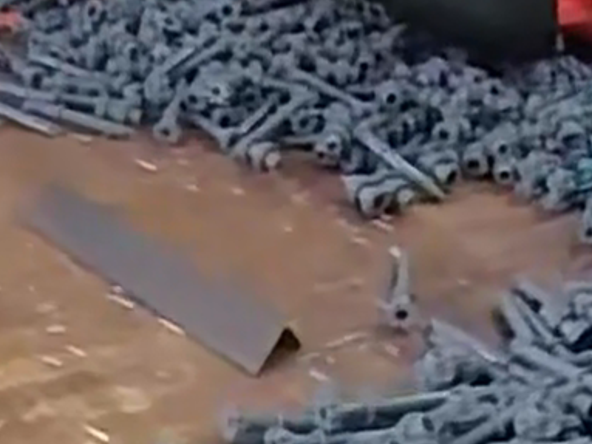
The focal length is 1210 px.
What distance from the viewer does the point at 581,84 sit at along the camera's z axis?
1.308 meters

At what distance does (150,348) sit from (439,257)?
290 mm

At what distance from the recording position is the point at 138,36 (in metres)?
1.166

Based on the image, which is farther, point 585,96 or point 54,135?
point 585,96

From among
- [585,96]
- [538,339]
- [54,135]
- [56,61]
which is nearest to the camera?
[538,339]

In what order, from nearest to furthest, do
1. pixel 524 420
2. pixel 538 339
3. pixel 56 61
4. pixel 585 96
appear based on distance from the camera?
pixel 524 420 < pixel 538 339 < pixel 56 61 < pixel 585 96

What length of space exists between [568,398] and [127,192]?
40.1 centimetres

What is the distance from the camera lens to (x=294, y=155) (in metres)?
1.079

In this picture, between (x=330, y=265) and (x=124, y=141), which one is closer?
(x=330, y=265)

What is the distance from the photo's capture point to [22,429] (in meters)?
0.678

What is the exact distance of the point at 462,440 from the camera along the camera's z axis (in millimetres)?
707

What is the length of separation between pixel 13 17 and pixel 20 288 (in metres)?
0.510

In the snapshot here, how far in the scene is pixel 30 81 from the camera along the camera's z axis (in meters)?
1.120

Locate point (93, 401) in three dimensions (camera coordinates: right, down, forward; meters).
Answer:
(-0.121, 0.106, 0.717)

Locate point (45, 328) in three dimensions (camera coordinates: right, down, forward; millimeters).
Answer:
(-162, 69, 774)

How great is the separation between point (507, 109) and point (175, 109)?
32.7 centimetres

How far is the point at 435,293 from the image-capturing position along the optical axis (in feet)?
3.021

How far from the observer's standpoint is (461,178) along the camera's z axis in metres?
1.086

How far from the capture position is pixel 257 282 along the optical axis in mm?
849

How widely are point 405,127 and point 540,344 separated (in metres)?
0.353

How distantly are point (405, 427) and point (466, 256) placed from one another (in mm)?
315

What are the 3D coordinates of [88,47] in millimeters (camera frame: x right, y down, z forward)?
(-205, -173, 1178)

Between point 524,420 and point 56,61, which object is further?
point 56,61
